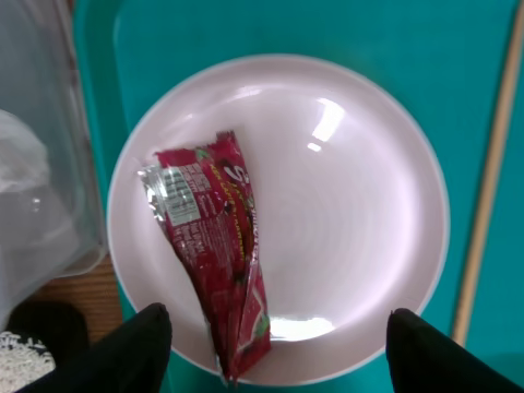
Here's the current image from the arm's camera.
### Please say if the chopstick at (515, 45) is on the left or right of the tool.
right

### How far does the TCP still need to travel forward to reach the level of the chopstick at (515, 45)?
151 mm

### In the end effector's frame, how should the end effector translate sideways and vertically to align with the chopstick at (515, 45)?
right: 136 mm / up: 62 mm

